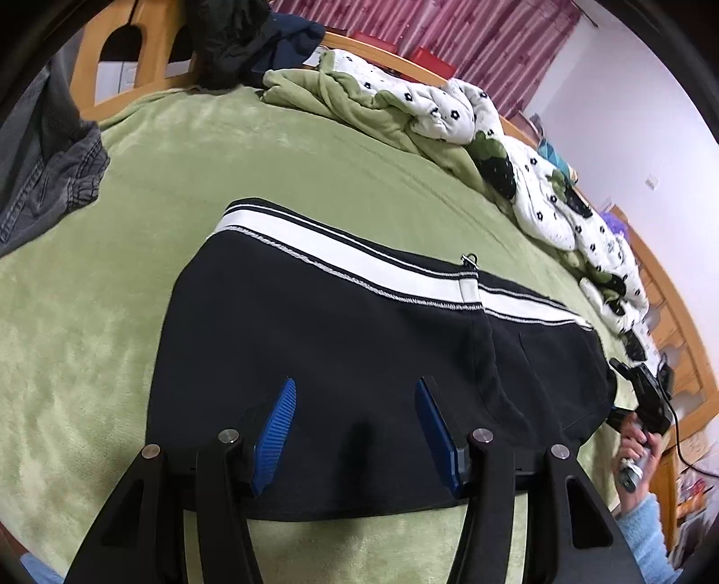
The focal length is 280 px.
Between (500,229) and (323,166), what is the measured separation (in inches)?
17.18

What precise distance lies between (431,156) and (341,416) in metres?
0.715

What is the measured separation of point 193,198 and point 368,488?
31.2 cm

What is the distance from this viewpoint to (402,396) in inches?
7.24

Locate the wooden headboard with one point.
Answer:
(134,54)

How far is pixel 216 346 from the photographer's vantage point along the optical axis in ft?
0.505

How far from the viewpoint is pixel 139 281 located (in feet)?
0.563

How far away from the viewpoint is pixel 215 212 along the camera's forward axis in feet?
0.817

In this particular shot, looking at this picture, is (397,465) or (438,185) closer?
(397,465)

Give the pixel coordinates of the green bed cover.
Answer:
(112, 324)

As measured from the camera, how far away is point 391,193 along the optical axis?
0.428 metres

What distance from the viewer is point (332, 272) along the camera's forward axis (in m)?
0.224

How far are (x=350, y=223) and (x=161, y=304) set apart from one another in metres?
0.231

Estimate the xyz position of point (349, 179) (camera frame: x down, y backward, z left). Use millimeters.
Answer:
(-207, -399, 9)

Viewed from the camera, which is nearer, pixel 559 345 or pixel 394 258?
pixel 394 258

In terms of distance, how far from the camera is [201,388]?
137 mm

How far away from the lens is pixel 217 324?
0.527 feet

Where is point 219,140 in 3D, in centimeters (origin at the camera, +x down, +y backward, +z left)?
(-27.6, -34.3, 21.9)

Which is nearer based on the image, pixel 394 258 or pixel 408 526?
pixel 408 526
